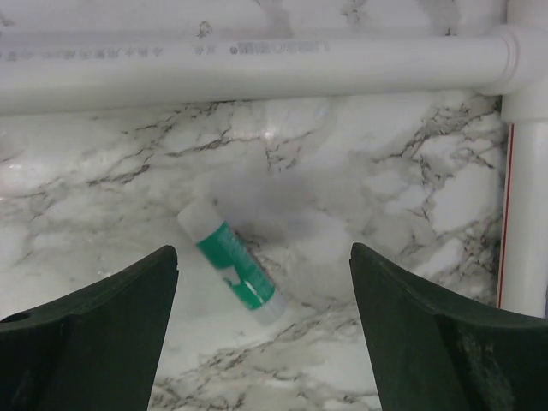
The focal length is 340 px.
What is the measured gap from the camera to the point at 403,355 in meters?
0.09

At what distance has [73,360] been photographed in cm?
7.2

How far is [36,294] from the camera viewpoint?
170 mm

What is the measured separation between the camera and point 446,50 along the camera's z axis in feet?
0.55

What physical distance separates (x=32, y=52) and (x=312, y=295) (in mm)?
181

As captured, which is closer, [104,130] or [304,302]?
[104,130]

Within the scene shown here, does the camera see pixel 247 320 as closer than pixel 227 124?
No

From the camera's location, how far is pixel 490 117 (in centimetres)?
20.5

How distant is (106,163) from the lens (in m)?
0.17

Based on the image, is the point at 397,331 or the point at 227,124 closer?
the point at 397,331

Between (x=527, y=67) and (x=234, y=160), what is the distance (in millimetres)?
166

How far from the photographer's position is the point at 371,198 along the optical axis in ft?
0.66

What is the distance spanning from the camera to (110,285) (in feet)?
0.31

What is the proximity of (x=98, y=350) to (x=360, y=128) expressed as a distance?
6.39 inches

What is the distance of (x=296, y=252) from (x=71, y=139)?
0.427 ft

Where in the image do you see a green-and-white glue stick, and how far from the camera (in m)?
(233,266), 0.168 m

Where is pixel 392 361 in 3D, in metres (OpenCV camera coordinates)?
(0.033, 0.044, 0.095)

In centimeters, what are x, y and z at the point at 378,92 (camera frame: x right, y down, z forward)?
(5.3, -6.0, 17.3)
